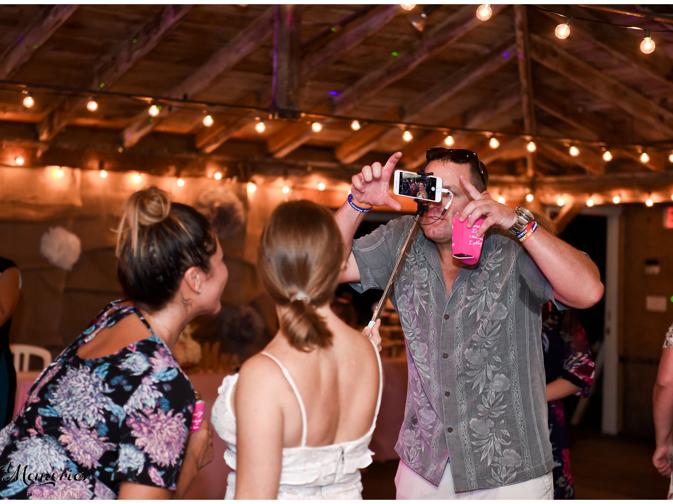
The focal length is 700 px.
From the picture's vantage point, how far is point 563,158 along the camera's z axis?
739cm

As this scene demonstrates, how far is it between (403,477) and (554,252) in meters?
0.76

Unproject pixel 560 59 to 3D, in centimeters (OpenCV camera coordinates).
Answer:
(189, -163, 596)

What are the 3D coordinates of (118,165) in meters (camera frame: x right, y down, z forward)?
(-1.92, -0.76, 6.17)

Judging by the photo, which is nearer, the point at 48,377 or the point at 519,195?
the point at 48,377

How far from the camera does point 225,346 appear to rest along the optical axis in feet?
21.4

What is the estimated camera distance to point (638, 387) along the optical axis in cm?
706

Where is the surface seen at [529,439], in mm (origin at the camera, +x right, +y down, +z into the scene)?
(511, 495, 1866)

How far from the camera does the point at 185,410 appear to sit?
4.59 ft

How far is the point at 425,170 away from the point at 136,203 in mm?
927

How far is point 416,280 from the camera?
2053 millimetres

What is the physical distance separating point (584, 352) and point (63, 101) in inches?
171

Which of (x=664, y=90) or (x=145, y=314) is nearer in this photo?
(x=145, y=314)

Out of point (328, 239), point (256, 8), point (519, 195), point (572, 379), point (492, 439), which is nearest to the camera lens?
point (328, 239)

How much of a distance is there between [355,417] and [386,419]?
3812mm

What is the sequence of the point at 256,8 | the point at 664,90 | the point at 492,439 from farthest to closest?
the point at 664,90 > the point at 256,8 > the point at 492,439

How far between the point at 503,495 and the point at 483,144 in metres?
5.79

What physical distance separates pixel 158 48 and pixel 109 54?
348 millimetres

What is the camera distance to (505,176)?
720cm

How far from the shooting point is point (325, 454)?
1416 millimetres

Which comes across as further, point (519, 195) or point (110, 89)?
point (519, 195)

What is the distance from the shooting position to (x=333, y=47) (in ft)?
17.8

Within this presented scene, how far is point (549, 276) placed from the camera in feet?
5.92
